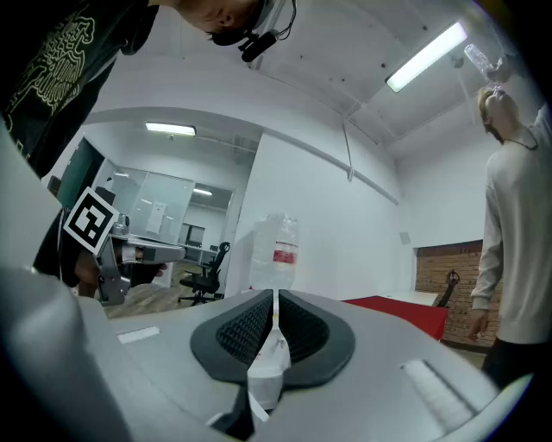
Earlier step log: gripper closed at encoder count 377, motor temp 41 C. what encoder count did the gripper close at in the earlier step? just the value 377 counts
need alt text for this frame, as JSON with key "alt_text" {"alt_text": "Fisheye wrist-camera view of dark gripper jaws in a white-walled office, with one person leaning in at the left and another standing at the right."}
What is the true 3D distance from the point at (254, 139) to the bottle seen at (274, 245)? 1.07 m
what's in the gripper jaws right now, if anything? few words a crumpled white strip, maybe paper or plastic
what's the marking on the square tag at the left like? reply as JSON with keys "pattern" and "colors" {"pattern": "blocky fiducial-style marker", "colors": ["black", "white"]}
